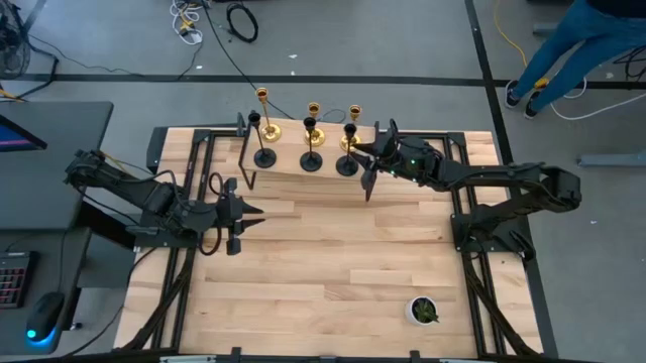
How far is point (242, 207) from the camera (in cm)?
77.1
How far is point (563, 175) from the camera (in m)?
0.686
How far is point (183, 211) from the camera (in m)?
0.627
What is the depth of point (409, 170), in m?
0.810
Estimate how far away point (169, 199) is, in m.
0.684
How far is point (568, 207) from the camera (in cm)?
66.7
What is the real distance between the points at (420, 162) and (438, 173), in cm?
6.5
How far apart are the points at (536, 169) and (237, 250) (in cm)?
67.0
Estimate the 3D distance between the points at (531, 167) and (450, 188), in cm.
17.4
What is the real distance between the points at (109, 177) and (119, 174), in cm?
2.1
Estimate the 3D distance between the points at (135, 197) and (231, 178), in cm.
20.3
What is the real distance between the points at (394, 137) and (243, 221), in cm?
44.8
